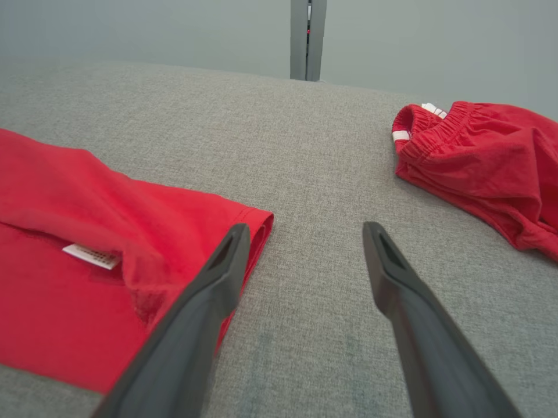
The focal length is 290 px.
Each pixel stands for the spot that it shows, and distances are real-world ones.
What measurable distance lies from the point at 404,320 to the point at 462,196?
17.0cm

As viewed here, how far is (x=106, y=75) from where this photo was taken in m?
0.35

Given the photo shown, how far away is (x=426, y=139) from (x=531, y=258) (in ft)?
0.35

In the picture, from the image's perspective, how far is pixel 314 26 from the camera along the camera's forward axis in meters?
0.59

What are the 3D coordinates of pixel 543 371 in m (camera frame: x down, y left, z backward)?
(0.085, -0.138, -0.136)

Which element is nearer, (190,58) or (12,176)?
(12,176)

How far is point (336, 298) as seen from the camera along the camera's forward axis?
0.16m

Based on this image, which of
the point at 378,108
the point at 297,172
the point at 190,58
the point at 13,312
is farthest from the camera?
the point at 190,58

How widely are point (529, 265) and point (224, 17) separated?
687 millimetres

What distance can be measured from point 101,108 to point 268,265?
0.821 feet

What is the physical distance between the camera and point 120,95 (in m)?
0.31

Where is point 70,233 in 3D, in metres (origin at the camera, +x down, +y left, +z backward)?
(0.014, 0.118, -0.165)

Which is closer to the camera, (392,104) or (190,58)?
(392,104)

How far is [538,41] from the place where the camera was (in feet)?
1.61

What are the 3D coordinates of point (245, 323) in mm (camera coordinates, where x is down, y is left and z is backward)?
(61, 18, -154)

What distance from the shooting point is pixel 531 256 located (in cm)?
18.0

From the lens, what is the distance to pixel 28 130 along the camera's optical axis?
0.27 metres

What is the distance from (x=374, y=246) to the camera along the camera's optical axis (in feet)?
0.31

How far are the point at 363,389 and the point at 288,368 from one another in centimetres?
3.8

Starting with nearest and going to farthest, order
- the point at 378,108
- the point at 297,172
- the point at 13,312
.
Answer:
the point at 13,312 → the point at 297,172 → the point at 378,108

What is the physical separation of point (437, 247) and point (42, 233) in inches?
9.93

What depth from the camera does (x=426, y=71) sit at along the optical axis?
0.59m

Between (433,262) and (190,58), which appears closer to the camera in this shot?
(433,262)
